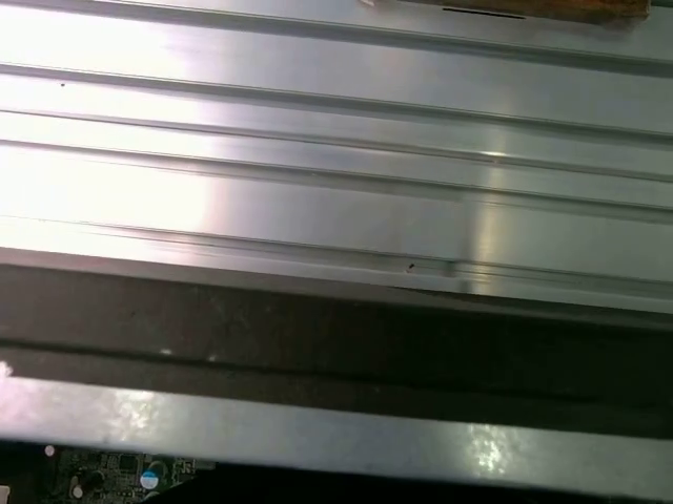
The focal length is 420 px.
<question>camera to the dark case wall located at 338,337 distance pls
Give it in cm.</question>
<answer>4.4 cm</answer>
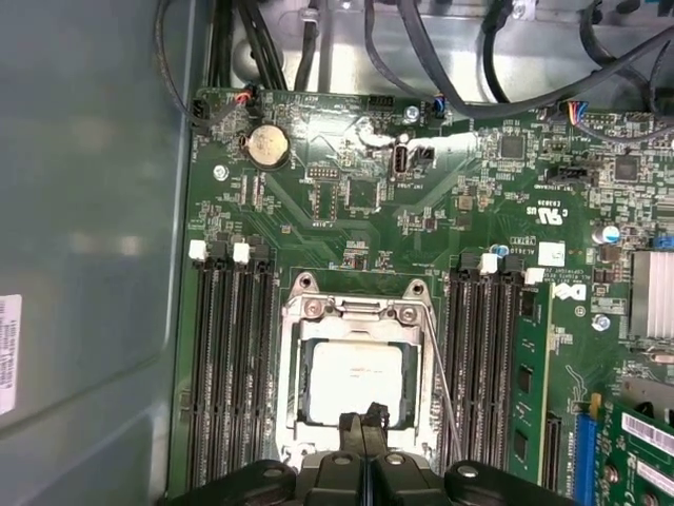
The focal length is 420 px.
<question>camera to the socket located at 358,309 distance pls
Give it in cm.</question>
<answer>20.4 cm</answer>
